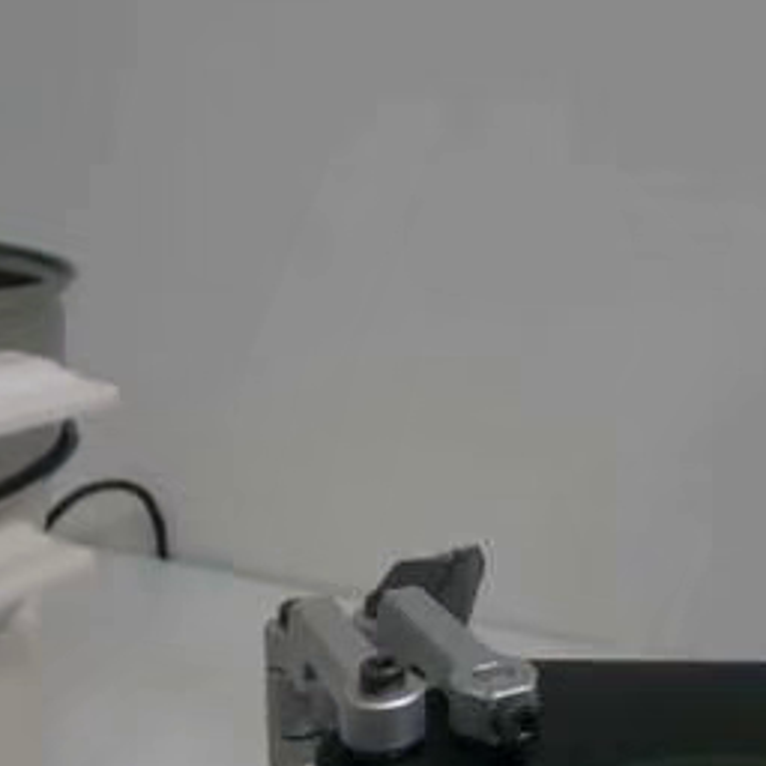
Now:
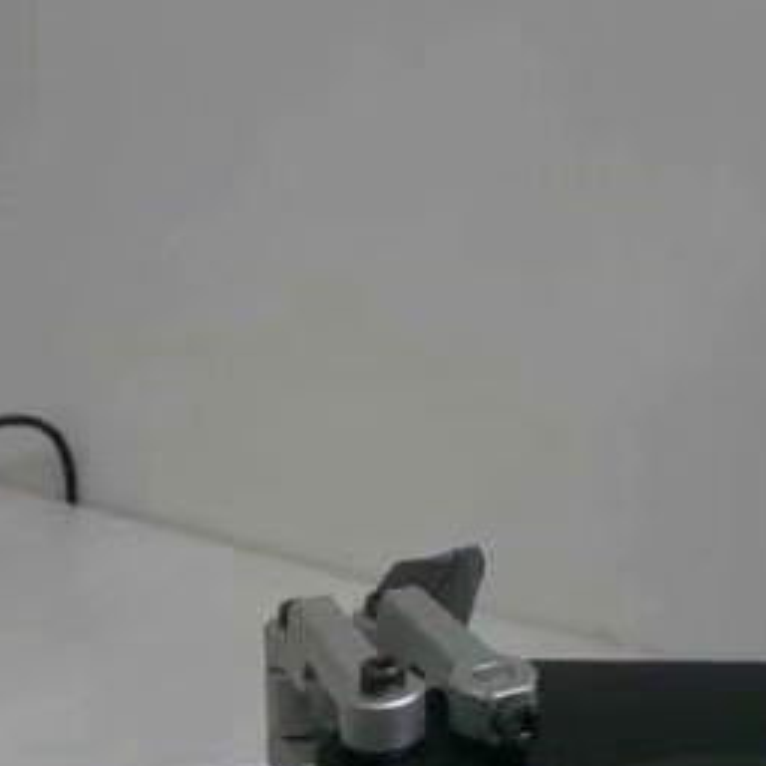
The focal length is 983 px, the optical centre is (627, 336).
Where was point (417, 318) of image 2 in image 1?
[489, 362]
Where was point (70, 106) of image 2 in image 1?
[143, 179]
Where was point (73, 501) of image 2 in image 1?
[164, 556]
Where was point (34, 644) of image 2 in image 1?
[151, 703]
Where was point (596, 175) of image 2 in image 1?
[656, 212]
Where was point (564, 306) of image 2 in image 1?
[631, 342]
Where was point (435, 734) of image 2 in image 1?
on the gripper
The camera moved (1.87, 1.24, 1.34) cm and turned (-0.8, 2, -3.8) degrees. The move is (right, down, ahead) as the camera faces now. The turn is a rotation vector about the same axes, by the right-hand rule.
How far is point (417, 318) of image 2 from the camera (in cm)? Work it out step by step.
In image 1: (489, 362)
Lens distortion: small
With the camera's turn undone = (489, 362) rotated by (0.8, -2, 3.8) degrees = (453, 338)
Parallax in x = 453 − 417 = 36 px
Pixels from centre = 453 − 627 = -174 px
Depth = (focal length × move right − pixels from centre × move ahead) / parallax = (983 × 1.87 − (-174) × 1.34) / 36 = (1838.21 − (-233.16)) / 36 = 2071.37 / 36 = 57.5 cm
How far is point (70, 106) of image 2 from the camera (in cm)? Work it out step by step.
In image 1: (143, 179)
Lens distortion: small
With the camera's turn undone = (143, 179) rotated by (0.8, -2, 3.8) degrees = (111, 128)
Parallax in x = 111 − 70 = 41 px
Pixels from centre = 111 − 627 = -516 px
Depth = (focal length × move right − pixels from centre × move ahead) / parallax = (983 × 1.87 − (-516) × 1.34) / 41 = (1838.21 − (-691.44)) / 41 = 2529.65 / 41 = 61.7 cm
